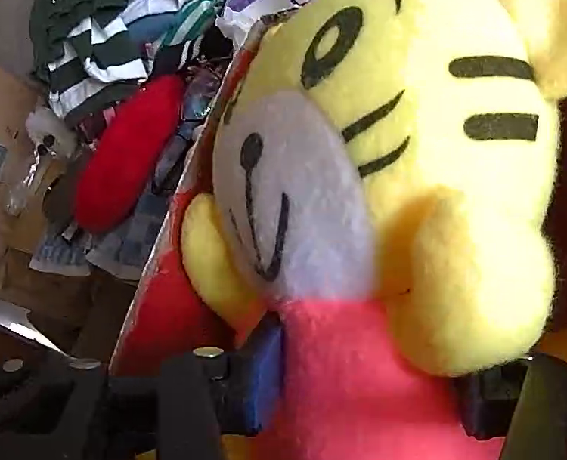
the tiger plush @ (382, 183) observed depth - 4.4 inches
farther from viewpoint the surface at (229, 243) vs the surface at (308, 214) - the surface at (229, 243)
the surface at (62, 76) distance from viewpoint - 24.2 inches
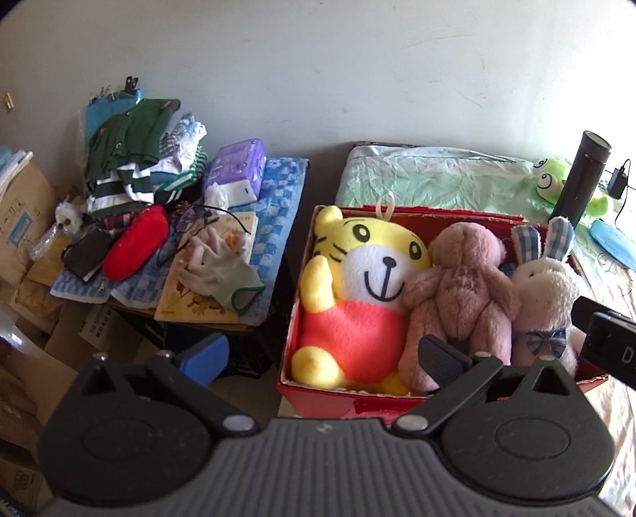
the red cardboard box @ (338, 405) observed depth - 8.0 inches
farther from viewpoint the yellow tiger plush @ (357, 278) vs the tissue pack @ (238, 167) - the tissue pack
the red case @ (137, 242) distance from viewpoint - 17.3 inches
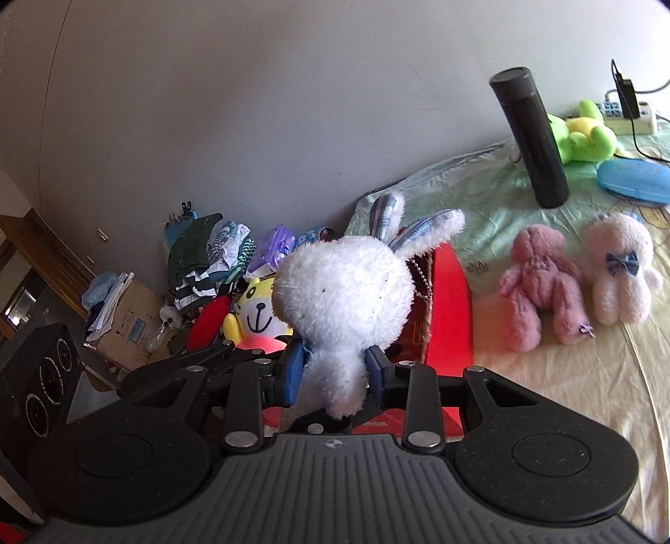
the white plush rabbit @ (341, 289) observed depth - 5.0 inches
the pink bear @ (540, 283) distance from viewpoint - 11.0 inches
